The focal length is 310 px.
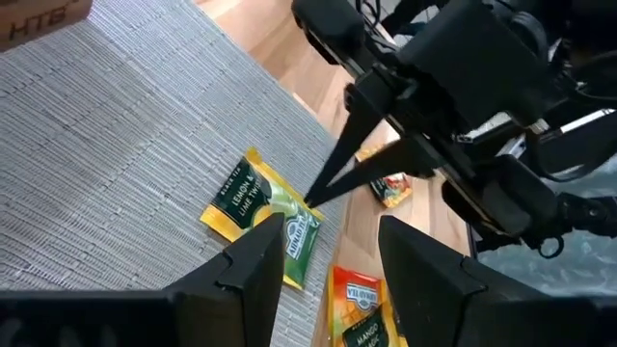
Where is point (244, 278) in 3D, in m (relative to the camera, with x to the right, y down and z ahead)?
(-0.013, 0.020, 0.063)

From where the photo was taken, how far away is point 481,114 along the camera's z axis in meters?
0.129

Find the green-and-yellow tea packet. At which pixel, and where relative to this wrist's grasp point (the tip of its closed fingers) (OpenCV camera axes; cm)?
(262, 208), offset (-4.1, 0.2, 9.0)

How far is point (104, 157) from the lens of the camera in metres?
0.150

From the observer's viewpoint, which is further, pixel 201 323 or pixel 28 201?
pixel 28 201

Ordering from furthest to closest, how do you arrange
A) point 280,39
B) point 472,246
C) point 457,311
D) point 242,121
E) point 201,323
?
point 472,246, point 280,39, point 242,121, point 457,311, point 201,323

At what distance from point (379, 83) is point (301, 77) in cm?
14.8

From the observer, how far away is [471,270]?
67 millimetres

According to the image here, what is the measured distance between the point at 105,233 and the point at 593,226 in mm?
743

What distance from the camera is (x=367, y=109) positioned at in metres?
0.177

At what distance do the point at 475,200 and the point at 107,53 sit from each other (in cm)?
22.6

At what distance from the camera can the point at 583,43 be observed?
15.2 cm

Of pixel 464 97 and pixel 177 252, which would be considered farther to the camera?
pixel 177 252

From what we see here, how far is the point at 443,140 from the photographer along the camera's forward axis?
0.582 feet

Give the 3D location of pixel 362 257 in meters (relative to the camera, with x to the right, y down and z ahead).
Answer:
(0.042, 0.066, 0.253)

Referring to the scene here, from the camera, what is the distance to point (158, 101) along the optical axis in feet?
0.606

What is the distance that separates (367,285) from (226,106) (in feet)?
0.551

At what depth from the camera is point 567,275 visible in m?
1.858
